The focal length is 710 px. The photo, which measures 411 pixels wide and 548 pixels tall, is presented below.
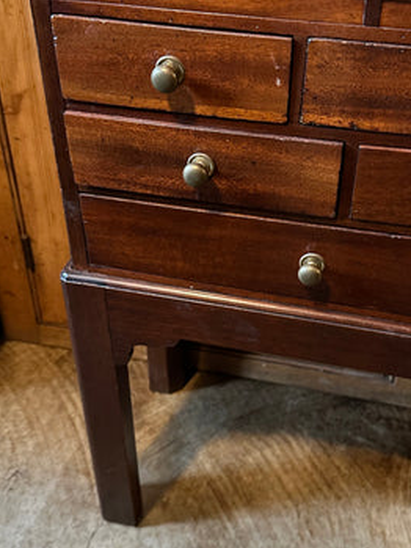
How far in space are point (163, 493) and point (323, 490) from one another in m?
0.29

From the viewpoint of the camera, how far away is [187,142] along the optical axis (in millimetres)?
802

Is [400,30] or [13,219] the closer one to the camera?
[400,30]

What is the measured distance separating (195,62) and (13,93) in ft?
2.12

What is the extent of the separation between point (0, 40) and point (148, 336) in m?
0.62

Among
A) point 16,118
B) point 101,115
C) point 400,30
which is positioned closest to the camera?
point 400,30

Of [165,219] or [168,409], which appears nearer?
[165,219]

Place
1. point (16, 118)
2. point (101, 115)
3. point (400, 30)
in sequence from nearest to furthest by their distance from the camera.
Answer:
point (400, 30) < point (101, 115) < point (16, 118)

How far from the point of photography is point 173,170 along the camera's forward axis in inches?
32.5

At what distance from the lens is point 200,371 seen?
1558mm

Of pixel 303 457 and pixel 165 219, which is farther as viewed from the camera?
pixel 303 457

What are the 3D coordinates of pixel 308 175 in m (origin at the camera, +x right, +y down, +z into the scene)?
(0.11, -0.11, 0.78)

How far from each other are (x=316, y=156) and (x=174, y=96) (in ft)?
0.55

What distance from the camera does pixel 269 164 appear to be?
0.79 metres

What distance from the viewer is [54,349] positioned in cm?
160

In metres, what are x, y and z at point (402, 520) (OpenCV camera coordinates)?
(0.34, 0.43, 1.24)

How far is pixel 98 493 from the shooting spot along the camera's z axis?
1.24 metres

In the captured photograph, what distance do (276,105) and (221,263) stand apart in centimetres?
22

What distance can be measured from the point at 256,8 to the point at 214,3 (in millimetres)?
45

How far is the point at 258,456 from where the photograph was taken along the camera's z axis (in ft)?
4.45

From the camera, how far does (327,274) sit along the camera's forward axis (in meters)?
0.85

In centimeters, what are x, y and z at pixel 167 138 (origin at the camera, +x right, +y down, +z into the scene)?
(-4, -15, 81)

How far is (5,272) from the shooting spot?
1.53 metres
